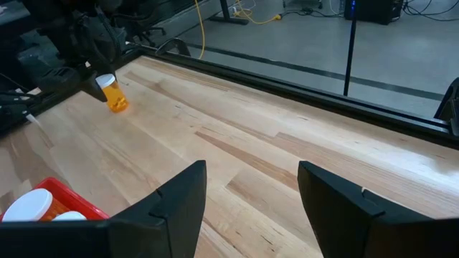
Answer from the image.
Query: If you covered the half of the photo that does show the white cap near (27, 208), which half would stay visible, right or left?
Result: right
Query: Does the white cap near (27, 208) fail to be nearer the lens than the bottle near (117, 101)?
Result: no
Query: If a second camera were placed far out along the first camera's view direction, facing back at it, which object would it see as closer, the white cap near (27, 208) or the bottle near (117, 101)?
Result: the bottle
